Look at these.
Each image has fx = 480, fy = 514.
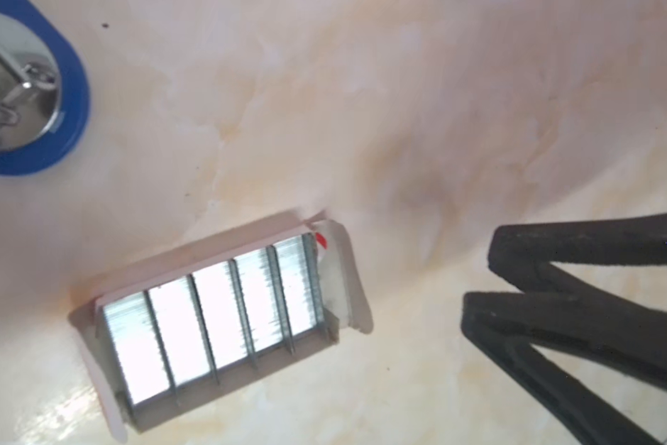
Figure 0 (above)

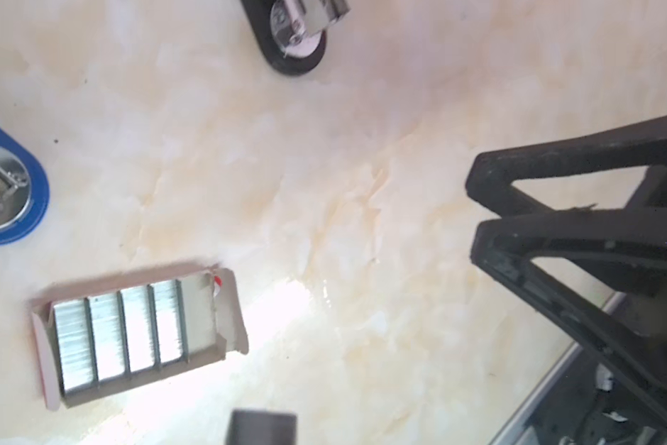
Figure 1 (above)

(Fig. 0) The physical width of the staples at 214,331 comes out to five centimetres.
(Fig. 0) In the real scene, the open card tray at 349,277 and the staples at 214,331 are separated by five centimetres, point to point.
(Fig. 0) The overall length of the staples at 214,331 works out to nine centimetres.
